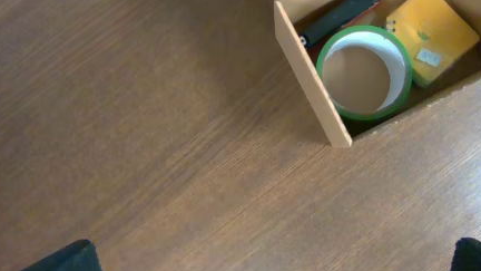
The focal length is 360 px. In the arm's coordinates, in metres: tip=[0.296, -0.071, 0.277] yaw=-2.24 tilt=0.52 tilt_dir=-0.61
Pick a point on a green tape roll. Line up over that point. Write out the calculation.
Green tape roll: pixel (366, 37)
Spot straight below the gripper: (289, 178)
Offset right in the image ≈ 0.075 m
Offset up in the image ≈ 0.139 m
Image right, in the arm's axes = (cos(yaw), sin(yaw)) = (cos(-2.24), sin(-2.24)) = (-0.620, -0.784)
Image up, in the arm's axes = (-sin(yaw), cos(yaw)) = (0.784, -0.620)
Move = offset right × image right + offset up × image up = 0.075 × (-0.620, -0.784) + 0.139 × (0.784, -0.620) = (0.062, -0.145) m
New position = tip + move = (0.296, -0.071) + (0.062, -0.145) = (0.358, -0.216) m
Length of the move = √(0.062² + (-0.145)²) = 0.158 m
Already lined up (within 0.02 m)? 0.158 ≥ 0.02, so no
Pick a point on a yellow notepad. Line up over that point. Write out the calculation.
Yellow notepad: pixel (437, 37)
Spot straight below the gripper: (289, 178)
Offset right in the image ≈ 0.146 m
Offset up in the image ≈ 0.142 m
Image right, in the arm's axes = (cos(yaw), sin(yaw)) = (cos(-2.24), sin(-2.24)) = (-0.620, -0.784)
Image up, in the arm's axes = (-sin(yaw), cos(yaw)) = (0.784, -0.620)
Move = offset right × image right + offset up × image up = 0.146 × (-0.620, -0.784) + 0.142 × (0.784, -0.620) = (0.021, -0.203) m
New position = tip + move = (0.296, -0.071) + (0.021, -0.203) = (0.317, -0.274) m
Length of the move = √(0.021² + (-0.203)²) = 0.204 m
Already lined up (within 0.02 m)? 0.204 ≥ 0.02, so no
